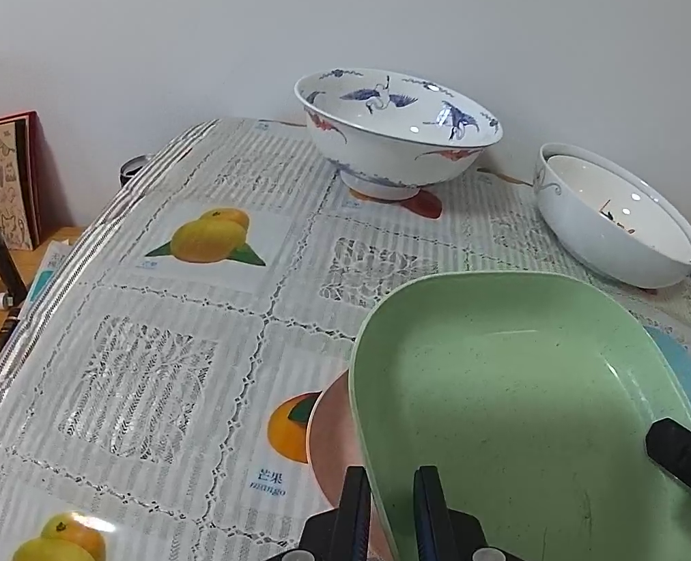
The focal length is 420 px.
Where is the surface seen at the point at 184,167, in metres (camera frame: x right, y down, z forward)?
(-0.150, -0.111, 0.367)

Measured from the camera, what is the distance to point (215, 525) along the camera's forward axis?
158mm

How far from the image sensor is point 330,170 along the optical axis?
39.0cm

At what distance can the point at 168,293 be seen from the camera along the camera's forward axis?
0.25 meters

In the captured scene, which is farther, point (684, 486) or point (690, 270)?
point (690, 270)

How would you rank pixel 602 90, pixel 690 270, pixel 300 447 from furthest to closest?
pixel 602 90
pixel 690 270
pixel 300 447

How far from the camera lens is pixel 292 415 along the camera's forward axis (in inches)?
8.00

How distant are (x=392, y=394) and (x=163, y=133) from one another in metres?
0.49

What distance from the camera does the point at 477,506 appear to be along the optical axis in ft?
0.39

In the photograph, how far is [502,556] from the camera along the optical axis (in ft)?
0.21

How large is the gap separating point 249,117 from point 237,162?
116mm

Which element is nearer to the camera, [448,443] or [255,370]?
[448,443]

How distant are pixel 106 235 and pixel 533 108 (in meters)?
0.43

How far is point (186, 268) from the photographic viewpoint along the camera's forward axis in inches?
10.68

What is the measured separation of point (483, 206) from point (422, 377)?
0.28 metres

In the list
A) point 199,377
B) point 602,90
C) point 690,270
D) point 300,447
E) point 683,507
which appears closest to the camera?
point 683,507

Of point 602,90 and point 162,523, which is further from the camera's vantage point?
point 602,90

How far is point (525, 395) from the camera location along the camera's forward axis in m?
0.15

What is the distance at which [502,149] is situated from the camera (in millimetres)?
447

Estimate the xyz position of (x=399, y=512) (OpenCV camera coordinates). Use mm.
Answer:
(15, 67, 108)

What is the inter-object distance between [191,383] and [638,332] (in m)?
0.22

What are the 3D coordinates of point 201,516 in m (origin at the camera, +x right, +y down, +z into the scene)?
(-0.068, 0.102, 0.160)

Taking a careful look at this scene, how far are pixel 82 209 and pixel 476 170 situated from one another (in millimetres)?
563
